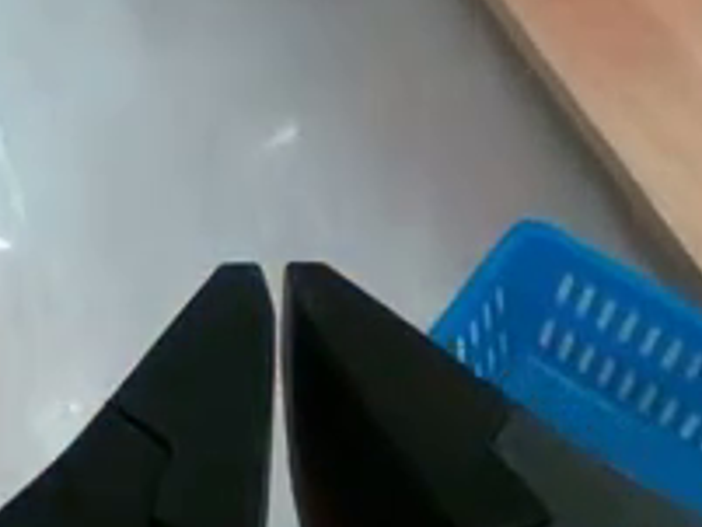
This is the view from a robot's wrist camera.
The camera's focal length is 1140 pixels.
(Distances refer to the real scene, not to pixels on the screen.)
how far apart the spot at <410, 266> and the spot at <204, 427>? ~0.332 meters
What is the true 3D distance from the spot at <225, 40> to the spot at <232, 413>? ~0.395 meters
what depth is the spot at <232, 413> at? ~0.076 meters
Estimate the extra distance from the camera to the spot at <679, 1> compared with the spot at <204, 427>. ~0.341 meters
